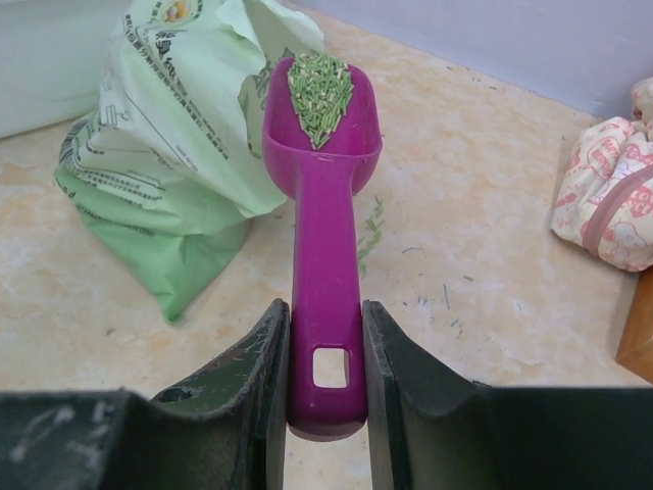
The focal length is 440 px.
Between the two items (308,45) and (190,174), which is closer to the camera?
(308,45)

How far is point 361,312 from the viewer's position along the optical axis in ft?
0.454

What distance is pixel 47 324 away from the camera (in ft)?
1.110

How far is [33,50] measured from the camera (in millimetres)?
387

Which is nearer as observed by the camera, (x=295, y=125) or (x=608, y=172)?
(x=295, y=125)

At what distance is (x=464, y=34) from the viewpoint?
2.007 feet

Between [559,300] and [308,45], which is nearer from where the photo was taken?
[308,45]

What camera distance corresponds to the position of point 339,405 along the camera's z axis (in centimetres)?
11.8

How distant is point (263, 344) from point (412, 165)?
0.407 m

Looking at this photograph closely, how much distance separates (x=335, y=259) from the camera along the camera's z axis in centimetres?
15.0

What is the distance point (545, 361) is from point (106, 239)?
36.1cm

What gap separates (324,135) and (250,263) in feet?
0.635

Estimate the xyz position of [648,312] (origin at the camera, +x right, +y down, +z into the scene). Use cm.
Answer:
(26.7, 5.6, 35.1)

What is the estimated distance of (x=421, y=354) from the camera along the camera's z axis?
0.096 metres

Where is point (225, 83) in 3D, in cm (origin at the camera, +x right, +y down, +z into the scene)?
(-5.5, -8.9, 24.6)

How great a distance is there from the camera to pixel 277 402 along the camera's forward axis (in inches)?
3.69

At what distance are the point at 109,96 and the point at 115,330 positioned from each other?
17.1 centimetres

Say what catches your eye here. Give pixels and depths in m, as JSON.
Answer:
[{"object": "purple scoop", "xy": [323, 209], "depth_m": 0.166}]
